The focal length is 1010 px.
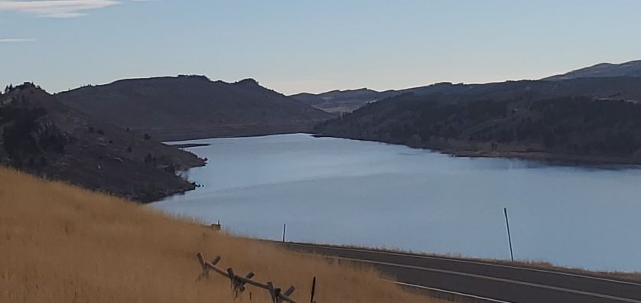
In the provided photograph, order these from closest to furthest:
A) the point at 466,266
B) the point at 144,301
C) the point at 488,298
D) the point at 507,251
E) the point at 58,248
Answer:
1. the point at 144,301
2. the point at 58,248
3. the point at 488,298
4. the point at 466,266
5. the point at 507,251

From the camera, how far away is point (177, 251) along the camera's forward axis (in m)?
18.3

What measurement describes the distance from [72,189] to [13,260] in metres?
17.8

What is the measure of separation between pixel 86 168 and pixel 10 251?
6653 cm

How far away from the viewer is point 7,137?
72.8m

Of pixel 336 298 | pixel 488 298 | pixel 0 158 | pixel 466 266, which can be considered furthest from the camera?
pixel 0 158

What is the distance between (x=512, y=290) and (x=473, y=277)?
2.62 m

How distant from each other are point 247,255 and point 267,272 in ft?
6.66

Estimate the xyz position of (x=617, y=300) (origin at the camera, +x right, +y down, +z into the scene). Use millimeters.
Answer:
(7298, 3662, 24363)

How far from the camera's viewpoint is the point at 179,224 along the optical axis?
24.0 metres

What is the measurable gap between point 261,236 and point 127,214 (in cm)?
3058

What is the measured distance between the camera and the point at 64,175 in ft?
237

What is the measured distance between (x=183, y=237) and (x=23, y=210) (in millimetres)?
3472

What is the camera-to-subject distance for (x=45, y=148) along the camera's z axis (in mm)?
73555

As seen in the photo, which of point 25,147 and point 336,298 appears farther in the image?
point 25,147

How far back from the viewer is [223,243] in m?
21.5

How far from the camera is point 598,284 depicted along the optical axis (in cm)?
2724

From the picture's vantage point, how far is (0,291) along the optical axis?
8.37 m

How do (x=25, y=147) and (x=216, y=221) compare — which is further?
(x=25, y=147)

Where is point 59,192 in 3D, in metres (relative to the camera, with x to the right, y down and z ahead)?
(-6.31, 0.99, 25.00)

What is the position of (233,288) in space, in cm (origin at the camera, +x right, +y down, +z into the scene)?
(-108, 172, 1276)

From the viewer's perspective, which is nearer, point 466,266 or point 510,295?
point 510,295

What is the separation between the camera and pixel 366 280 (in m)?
21.3
